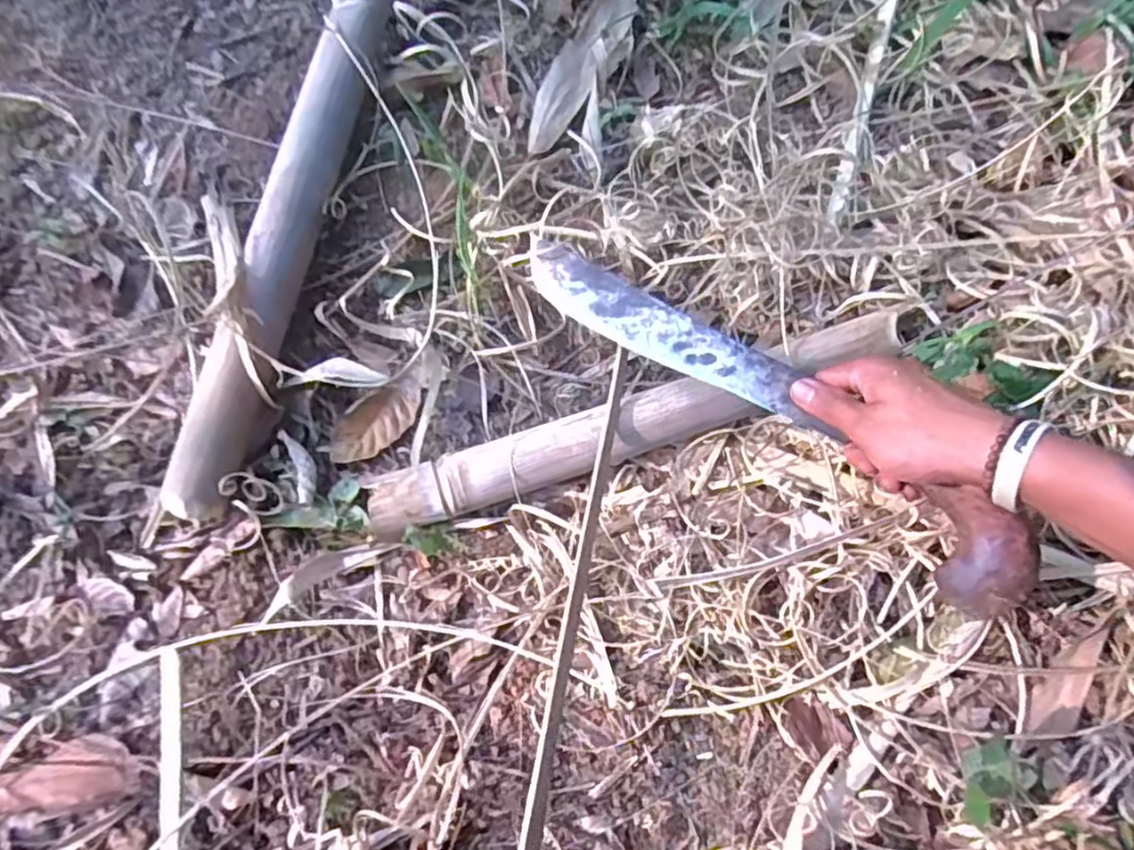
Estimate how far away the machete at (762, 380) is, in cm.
45.9
